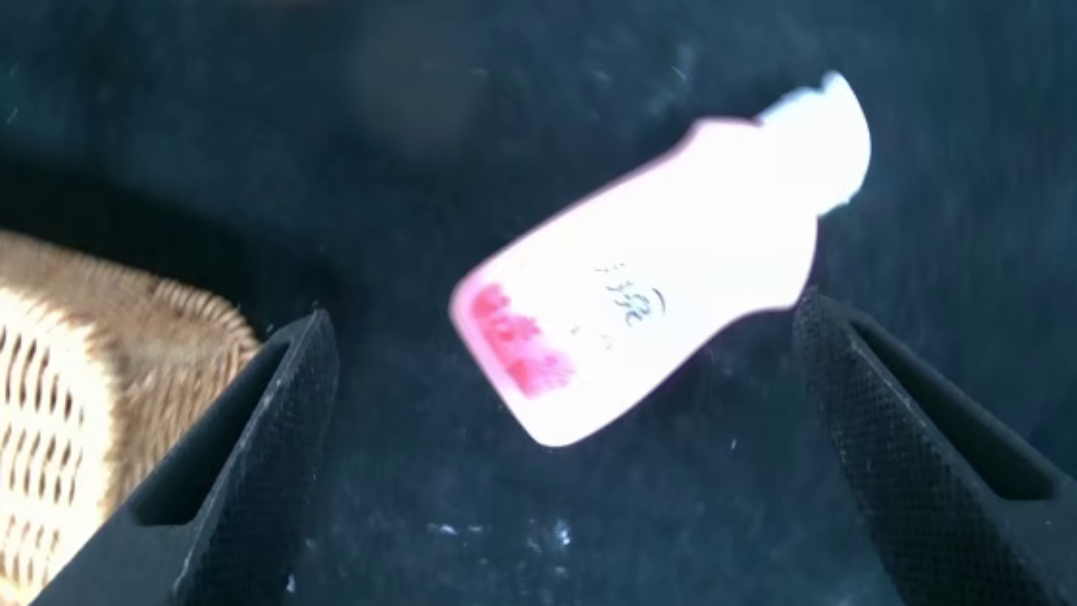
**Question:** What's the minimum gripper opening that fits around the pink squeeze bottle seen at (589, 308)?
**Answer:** 4.7 cm.

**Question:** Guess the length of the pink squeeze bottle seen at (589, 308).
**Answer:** 11.8 cm.

